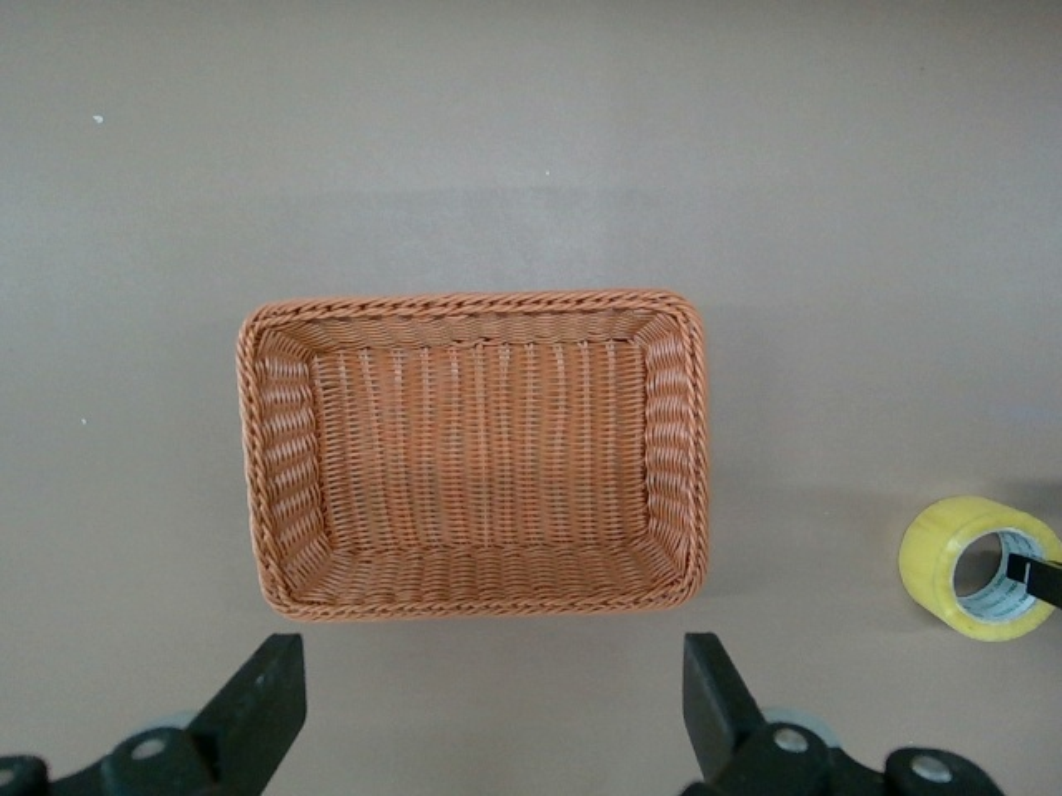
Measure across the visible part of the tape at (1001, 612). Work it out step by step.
Physical span: about 10.6 cm
Opposite edges: (957, 629), (1003, 506)
Span in the image = sqrt((1003 - 957)^2 + (629 - 506)^2) = 131 px
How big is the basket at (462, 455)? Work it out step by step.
Physical span: about 33.9 cm
Opposite edges: (245, 462), (705, 448)
Span in the image = sqrt((705 - 245)^2 + (462 - 448)^2) = 460 px
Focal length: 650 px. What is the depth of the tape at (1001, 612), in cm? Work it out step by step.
Depth = focal length * physical span / span in the image = 650 * 10.6 / 131 = 52.6 cm
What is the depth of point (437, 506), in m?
0.54
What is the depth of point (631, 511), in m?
0.55
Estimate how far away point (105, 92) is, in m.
0.50
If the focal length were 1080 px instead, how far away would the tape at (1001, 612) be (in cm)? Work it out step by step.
Depth = focal length * physical span / span in the image = 1080 * 10.6 / 131 = 87.4 cm
